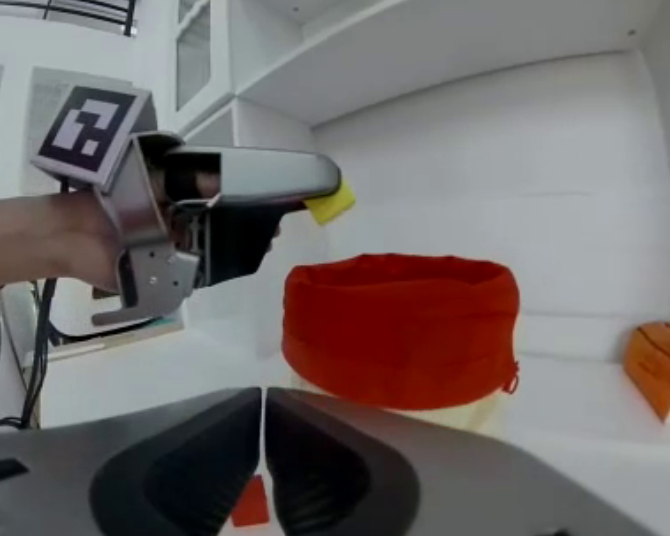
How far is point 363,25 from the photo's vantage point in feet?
0.879

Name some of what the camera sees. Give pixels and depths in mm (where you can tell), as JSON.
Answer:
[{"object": "small red block", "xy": [250, 501]}, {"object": "container", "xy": [398, 324], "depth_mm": 135}]

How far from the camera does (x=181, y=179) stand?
0.138m

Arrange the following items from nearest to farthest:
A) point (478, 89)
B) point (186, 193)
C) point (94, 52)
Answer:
point (186, 193), point (478, 89), point (94, 52)

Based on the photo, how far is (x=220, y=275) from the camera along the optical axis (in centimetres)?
18.8

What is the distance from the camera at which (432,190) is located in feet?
1.551

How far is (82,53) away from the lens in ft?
3.247

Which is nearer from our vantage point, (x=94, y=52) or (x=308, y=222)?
(x=308, y=222)

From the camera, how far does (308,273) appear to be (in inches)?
9.95

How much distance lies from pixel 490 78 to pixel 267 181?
18.46 inches

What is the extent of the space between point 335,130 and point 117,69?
2.031 metres

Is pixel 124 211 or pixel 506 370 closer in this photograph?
pixel 124 211

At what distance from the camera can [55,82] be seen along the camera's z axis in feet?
3.257

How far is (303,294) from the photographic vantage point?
0.166 metres

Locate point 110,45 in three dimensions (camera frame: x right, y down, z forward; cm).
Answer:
(-156.8, -167.7, 114.1)

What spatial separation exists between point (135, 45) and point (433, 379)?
103.30 inches

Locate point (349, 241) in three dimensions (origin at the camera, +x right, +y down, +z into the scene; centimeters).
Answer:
(3.1, -5.7, 58.2)

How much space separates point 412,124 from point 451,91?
9.3 centimetres
